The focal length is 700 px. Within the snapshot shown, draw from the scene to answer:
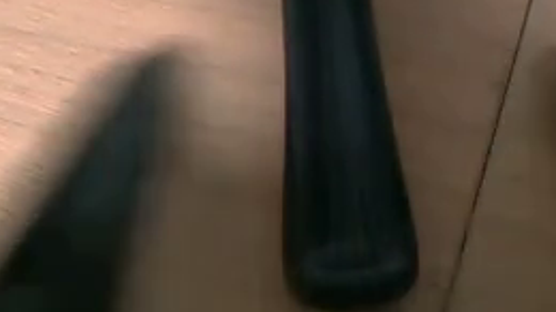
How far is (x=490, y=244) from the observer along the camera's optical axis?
0.142m

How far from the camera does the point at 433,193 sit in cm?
14.6

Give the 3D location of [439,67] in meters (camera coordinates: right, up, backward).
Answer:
(0.037, 0.020, -0.157)

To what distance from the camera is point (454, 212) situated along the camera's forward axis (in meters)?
0.145

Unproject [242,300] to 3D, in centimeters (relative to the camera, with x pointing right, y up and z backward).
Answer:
(-0.7, -2.8, -14.3)

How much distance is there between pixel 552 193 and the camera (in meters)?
0.145

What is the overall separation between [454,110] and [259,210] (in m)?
0.048

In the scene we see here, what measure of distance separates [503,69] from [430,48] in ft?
0.056

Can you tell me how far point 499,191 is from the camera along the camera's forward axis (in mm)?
146

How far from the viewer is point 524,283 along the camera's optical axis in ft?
0.456

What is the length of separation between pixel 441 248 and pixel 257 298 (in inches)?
1.51

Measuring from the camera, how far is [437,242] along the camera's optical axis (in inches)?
5.61

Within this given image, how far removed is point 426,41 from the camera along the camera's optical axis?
0.521 ft

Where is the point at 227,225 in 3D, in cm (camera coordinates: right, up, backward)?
(-1.0, -1.4, -14.8)

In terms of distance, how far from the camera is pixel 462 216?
0.144 m
